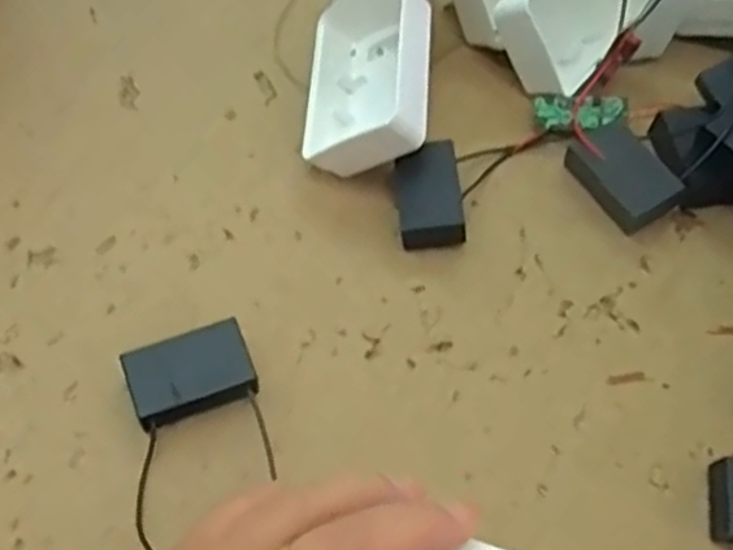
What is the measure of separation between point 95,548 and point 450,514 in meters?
0.132

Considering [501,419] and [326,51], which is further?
[326,51]

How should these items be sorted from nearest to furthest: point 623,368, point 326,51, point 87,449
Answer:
point 87,449, point 623,368, point 326,51

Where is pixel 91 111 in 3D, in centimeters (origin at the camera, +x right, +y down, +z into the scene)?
(-13.7, -8.2, 40.2)

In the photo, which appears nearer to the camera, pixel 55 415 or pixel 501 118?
pixel 55 415

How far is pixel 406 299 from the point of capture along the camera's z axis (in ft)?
1.169

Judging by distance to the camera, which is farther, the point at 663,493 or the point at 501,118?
the point at 501,118

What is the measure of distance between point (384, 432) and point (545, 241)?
0.394ft

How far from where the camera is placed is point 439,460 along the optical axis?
1.048 feet

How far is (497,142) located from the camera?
1.325 feet

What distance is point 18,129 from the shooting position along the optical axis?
1.282 ft

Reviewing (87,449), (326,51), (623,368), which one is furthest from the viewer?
(326,51)

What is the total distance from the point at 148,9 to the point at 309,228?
175 millimetres

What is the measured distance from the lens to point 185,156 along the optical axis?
0.391 m

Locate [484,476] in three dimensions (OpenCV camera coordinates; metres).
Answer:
(0.045, 0.077, 0.318)

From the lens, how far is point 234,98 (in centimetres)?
41.3

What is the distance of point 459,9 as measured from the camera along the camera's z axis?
44.4 centimetres

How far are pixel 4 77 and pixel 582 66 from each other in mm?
297

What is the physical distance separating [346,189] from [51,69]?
0.555 ft

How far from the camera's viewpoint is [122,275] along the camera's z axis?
0.354 m

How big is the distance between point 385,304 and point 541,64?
15.3 centimetres

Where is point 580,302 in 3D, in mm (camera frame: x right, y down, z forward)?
(93, 12, 363)

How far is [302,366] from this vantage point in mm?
338
